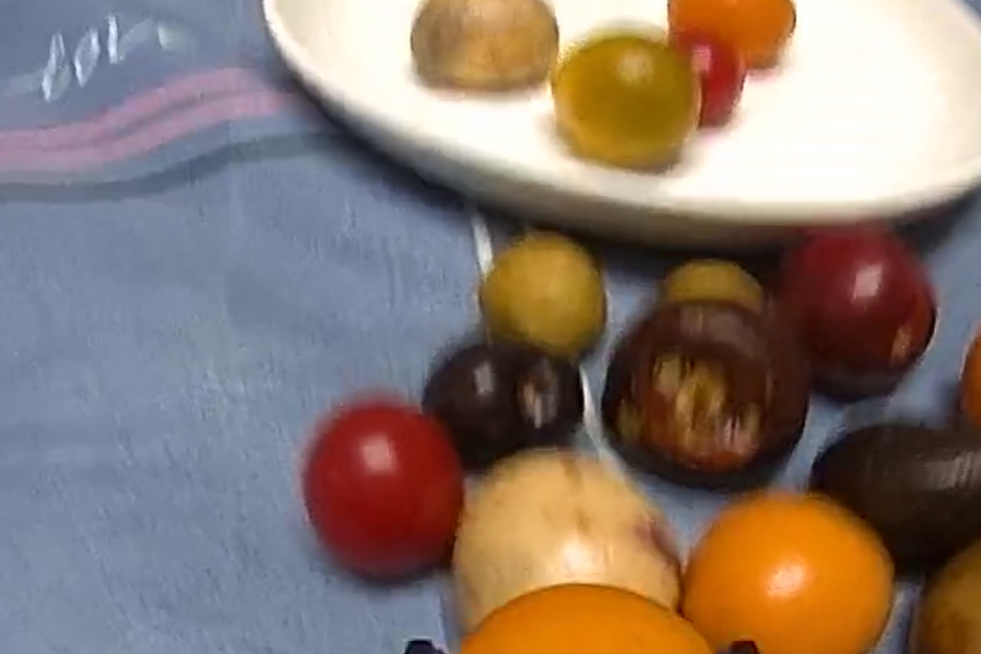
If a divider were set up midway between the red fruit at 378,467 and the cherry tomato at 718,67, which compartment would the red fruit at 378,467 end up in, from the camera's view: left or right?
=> left
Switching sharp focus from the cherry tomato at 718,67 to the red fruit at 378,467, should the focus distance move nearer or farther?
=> nearer
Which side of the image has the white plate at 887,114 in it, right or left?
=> right
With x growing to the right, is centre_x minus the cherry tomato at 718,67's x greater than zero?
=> no
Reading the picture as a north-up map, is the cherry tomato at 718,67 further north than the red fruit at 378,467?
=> yes
